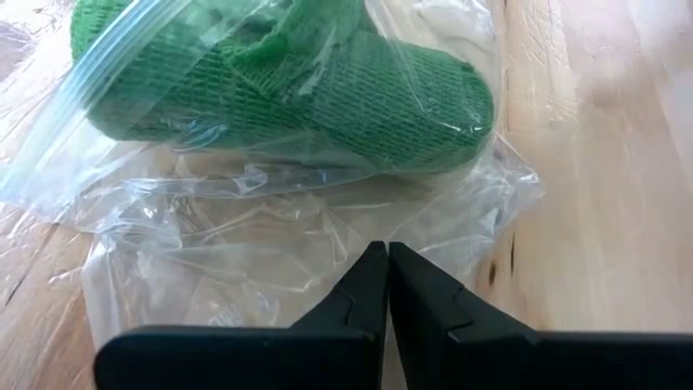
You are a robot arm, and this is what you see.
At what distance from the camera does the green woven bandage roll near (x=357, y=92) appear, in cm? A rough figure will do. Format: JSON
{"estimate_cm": 10}
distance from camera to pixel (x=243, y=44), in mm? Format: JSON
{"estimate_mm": 91}
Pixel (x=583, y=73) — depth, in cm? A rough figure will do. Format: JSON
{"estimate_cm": 17}
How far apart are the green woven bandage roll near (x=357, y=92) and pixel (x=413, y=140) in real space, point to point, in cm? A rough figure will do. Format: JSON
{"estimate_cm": 2}
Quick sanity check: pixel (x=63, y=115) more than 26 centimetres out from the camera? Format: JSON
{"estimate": false}
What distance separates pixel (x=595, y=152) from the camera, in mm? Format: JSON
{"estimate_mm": 145}
